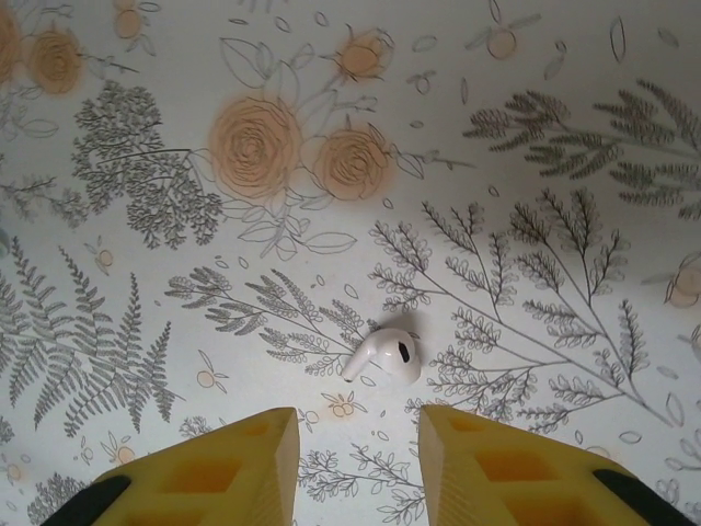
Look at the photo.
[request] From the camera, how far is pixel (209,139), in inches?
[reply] 6.9
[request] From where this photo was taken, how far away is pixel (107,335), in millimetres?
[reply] 205
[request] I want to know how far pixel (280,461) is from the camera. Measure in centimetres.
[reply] 7.4
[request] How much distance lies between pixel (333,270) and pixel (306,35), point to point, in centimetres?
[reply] 8.9
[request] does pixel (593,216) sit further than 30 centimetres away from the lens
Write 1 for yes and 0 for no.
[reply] 0
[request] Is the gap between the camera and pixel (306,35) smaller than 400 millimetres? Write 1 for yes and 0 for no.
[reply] 1
